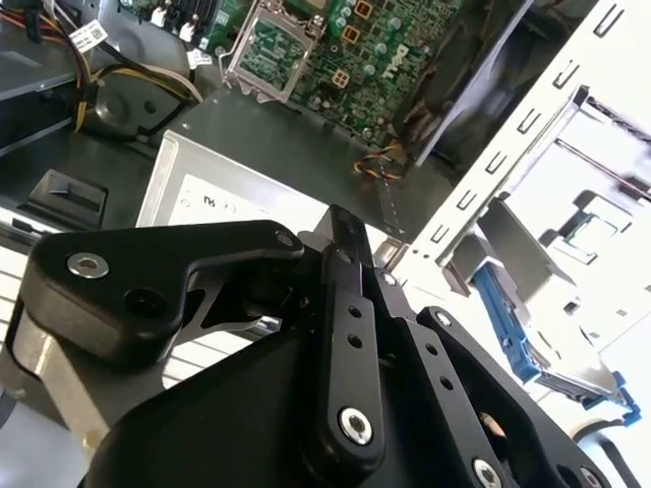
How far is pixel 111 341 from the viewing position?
0.212ft

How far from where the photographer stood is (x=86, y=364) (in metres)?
0.066

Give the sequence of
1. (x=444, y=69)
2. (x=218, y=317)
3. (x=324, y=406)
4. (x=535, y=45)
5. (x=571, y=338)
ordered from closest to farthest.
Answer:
(x=324, y=406)
(x=218, y=317)
(x=535, y=45)
(x=444, y=69)
(x=571, y=338)

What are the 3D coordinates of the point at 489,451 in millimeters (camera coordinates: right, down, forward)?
(28, 35, 67)

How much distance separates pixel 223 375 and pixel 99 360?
0.021 metres

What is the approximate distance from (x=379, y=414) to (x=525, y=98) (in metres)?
0.161

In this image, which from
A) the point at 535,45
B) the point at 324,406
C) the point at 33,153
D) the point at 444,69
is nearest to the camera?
the point at 324,406

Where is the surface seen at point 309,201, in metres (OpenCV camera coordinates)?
(-0.008, -0.022, 0.218)

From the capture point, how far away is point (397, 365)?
92 mm

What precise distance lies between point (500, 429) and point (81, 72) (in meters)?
0.324

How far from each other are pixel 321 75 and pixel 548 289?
22.6 cm

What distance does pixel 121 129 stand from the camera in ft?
1.150

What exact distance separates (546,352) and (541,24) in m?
0.235

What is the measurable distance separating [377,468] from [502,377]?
5.3 centimetres

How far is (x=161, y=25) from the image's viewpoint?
0.286 metres

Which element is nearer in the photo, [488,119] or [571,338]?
[488,119]

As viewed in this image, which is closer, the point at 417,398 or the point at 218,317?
the point at 417,398

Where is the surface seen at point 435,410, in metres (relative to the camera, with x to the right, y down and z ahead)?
(0.020, 0.031, 0.073)

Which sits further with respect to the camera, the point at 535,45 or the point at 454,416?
the point at 535,45

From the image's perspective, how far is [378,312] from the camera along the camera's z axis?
0.357ft

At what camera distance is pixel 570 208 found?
382 millimetres

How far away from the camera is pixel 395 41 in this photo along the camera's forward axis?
0.304 metres

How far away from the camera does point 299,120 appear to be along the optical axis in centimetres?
32.1
